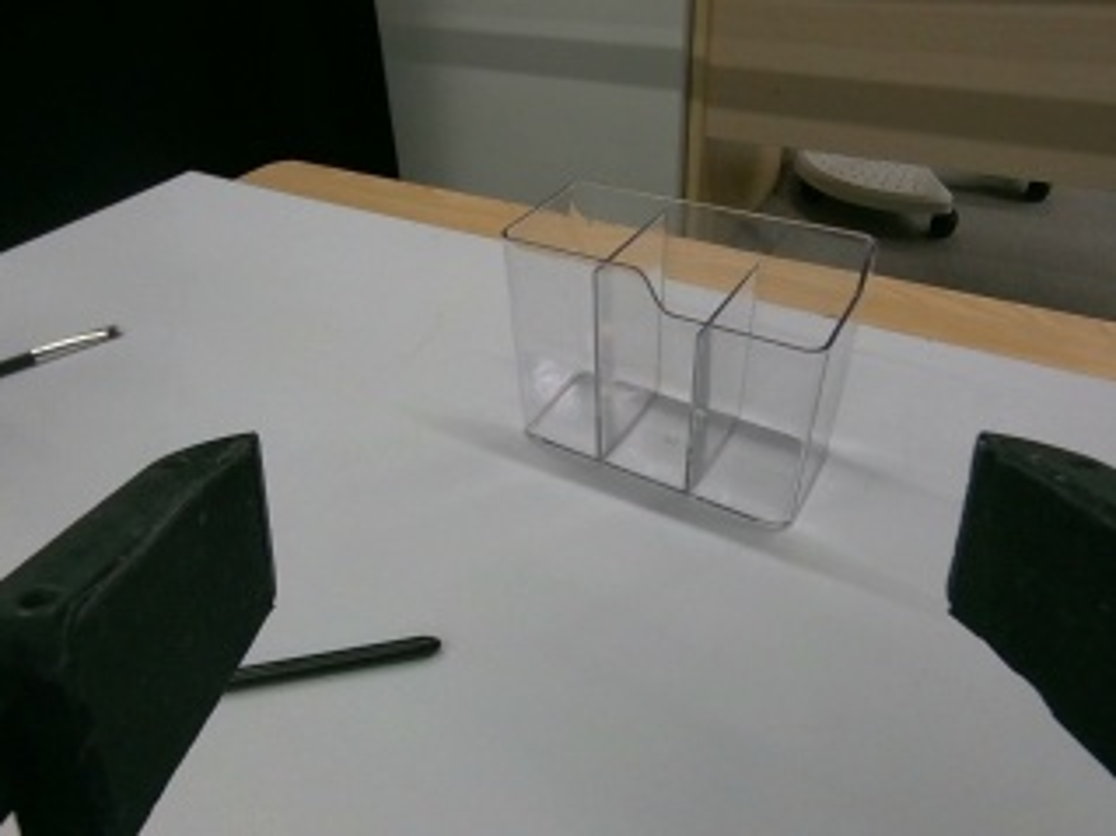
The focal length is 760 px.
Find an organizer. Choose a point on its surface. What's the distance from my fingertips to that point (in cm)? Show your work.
Where the fingertips would meet: at (600, 460), depth ≈ 11.2 cm
Organizer: at (687, 348), depth ≈ 27.3 cm
Forward = object depth − fingertip depth = 27.3 − 11.2 = 16.1 cm
Right of the fingertips ≈ 4.4 cm
Down from the fingertips ≈ -3.1 cm
Total distance = √(forward² + right² + down²) = √(16.1² + 4.4² + (-3.1)²) = 17.0 cm
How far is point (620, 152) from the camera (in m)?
1.576
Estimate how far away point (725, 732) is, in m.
0.235
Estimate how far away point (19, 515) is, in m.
0.333
